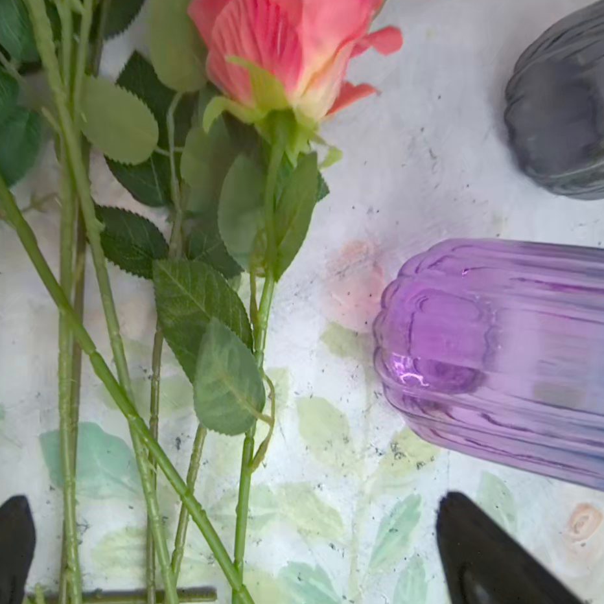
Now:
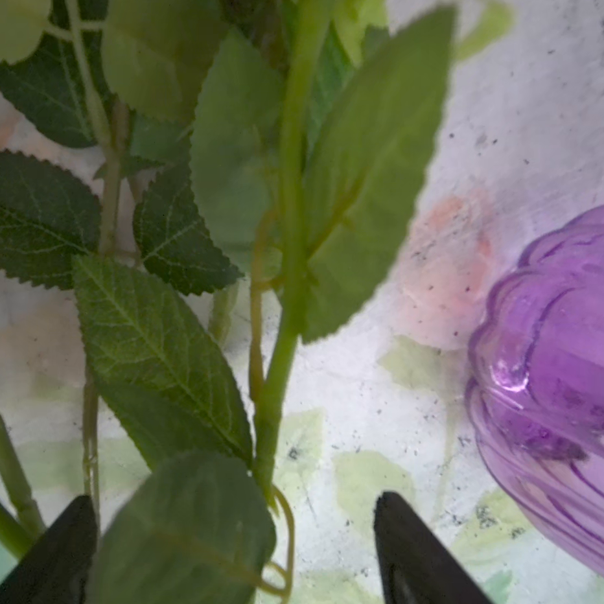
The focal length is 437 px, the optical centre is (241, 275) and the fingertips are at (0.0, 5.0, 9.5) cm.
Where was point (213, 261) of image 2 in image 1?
[228, 263]
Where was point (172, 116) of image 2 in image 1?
[209, 191]
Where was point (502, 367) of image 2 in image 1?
[395, 339]
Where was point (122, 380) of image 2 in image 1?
[179, 325]
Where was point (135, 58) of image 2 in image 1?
[194, 163]
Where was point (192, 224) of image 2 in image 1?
[217, 244]
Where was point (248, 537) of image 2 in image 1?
[252, 390]
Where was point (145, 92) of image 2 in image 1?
[196, 179]
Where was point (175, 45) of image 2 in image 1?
[213, 158]
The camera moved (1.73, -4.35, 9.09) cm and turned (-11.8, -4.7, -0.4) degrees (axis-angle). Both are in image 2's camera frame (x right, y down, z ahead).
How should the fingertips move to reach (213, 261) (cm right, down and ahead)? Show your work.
Match in image 1: (228, 263)
Lens distortion: small
With the camera's turn undone = (228, 263) rotated by (11.8, 4.7, 0.4) degrees = (265, 171)
Shift in y = 171 - 261 = -90 px
Pixels from centre = 171 - 275 = -104 px
Depth = (focal length × move down - pixels from centre × move ahead) / shift = (437 × (-4.35) - (-104) × 9.09) / (-90) = (-1900.95 - (-945.36)) / (-90) = -955.59 / (-90) = 10.6 cm
Right of the camera = (x - centre x) × depth / focal length = (213 - 241) × 10.6 / 437 = -0.7 cm
Down from the camera = (y - centre y) × depth / focal length = (261 - 275) × 10.6 / 437 = -0.3 cm
From the fingertips = (right, down, depth) - fingertips = (-0.7, -0.3, 10.6) - (0.0, 5.0, 9.5) = (-0.7, -5.3, 1.1) cm
Between the fingers? no
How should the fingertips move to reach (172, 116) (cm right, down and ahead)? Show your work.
Match in image 1: (209, 191)
Lens distortion: small
With the camera's turn undone = (209, 191) rotated by (11.8, 4.7, 0.4) degrees = (245, 93)
Shift in x = 245 - 172 = 73 px
Pixels from centre = 245 - 241 = 4 px
Depth = (focal length × move right - pixels from centre × move ahead) / shift = (437 × 1.73 - 4 × 9.09) / 73 = (756.01 - 36.36) / 73 = 719.65 / 73 = 9.9 cm
Right of the camera ≈ -1.6 cm
Down from the camera ≈ -3.4 cm
From the fingertips = (right, down, depth) - fingertips = (-1.6, -3.4, 9.9) - (0.0, 5.0, 9.5) = (-1.6, -8.4, 0.4) cm
Between the fingers? no
